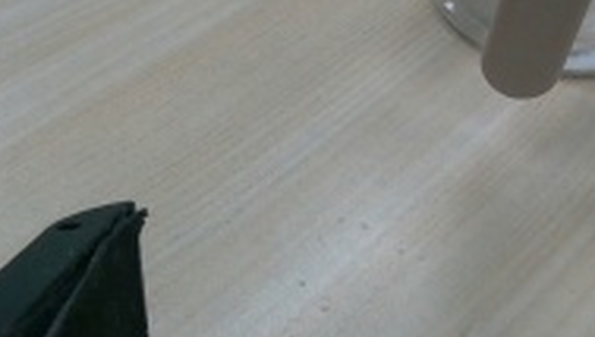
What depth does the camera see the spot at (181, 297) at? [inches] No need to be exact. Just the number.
6

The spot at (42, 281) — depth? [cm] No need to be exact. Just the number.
7

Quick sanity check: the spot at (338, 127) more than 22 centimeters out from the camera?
no

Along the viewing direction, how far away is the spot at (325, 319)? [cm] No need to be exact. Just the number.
14

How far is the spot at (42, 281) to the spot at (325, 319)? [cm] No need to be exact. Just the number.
8

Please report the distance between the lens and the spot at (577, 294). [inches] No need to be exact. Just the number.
6

